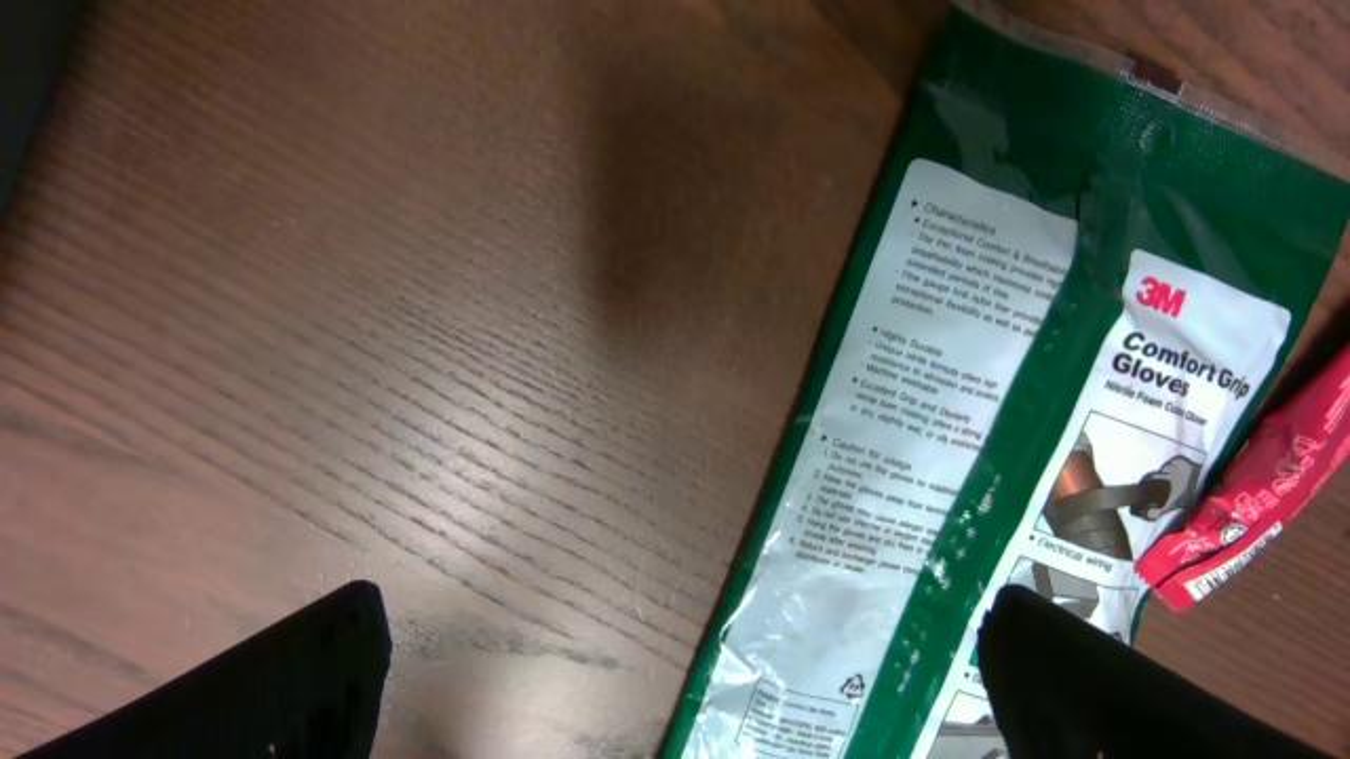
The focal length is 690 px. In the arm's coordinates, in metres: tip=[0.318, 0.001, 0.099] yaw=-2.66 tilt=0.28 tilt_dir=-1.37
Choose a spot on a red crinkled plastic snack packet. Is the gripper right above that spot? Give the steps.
Red crinkled plastic snack packet: at (1291, 456)
Going straight down, the gripper lands at: (647, 425)
Gap right in the picture ≈ 0.191 m
Gap up in the picture ≈ -0.006 m
Picture right, in the arm's axes = (cos(yaw), sin(yaw)) = (cos(-2.66), sin(-2.66)) = (-0.886, -0.463)
Picture up, in the arm's axes = (-sin(yaw), cos(yaw)) = (0.463, -0.886)
Move = gap right * picture right + gap up * picture up = 0.191 * (-0.886, -0.463) + (-0.006) * (0.463, -0.886) = (-0.172, -0.083) m
Target = tip + move = (0.318, 0.001) + (-0.172, -0.083) = (0.146, -0.082) m
Length of the move = sqrt((-0.172)^2 + (-0.083)^2) = 0.191 m
Lined up (within 0.02 m)? 0.191 >= 0.02, so no
